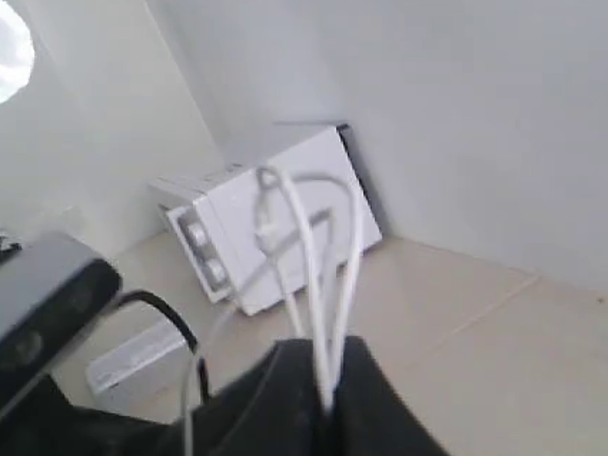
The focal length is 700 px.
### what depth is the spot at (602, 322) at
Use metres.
0.844 metres

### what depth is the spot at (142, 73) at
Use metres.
2.104 metres

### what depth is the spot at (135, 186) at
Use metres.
2.153 metres

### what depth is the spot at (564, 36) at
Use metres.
0.740 metres

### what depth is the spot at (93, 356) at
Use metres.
1.443 metres

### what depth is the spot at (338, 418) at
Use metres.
0.096 metres

